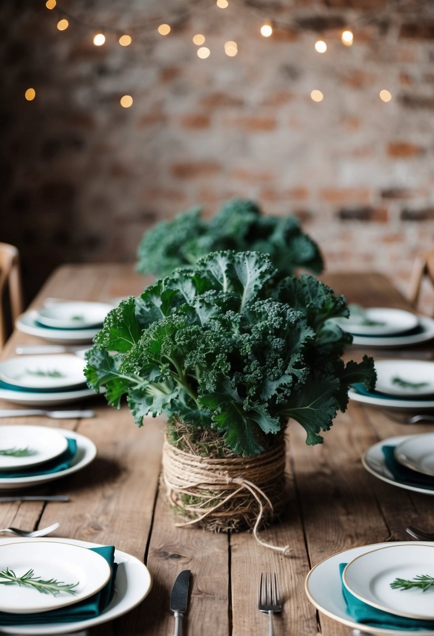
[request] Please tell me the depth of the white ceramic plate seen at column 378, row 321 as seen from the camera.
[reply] 107.8 inches
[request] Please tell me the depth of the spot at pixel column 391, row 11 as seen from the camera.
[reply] 159.3 inches
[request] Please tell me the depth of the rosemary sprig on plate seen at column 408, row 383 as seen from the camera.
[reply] 92.2 inches
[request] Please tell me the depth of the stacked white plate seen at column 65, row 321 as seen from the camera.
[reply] 104.8 inches
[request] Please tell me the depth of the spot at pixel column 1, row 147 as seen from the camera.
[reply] 159.8 inches
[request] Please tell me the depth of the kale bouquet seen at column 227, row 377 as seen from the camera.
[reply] 68.9 inches
